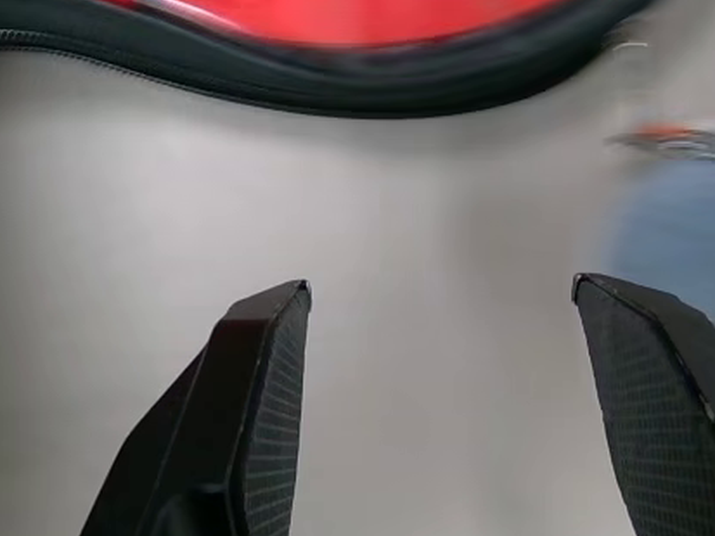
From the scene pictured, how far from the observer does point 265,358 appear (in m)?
0.075

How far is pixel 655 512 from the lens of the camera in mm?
78

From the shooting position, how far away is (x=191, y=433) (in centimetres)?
6.7

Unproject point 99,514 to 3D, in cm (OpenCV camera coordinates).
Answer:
(-2.3, 2.2, 6.1)

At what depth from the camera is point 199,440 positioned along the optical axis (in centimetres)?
6.6

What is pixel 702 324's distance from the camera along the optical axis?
0.078 metres

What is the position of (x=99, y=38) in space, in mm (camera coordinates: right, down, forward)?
(-63, -56, 163)

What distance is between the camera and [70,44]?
166 millimetres

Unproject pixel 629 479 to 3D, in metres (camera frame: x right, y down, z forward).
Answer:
(0.035, 0.027, 0.087)

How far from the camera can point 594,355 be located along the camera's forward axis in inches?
4.01

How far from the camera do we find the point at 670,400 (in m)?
0.072

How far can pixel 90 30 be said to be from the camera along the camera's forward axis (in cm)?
16.2
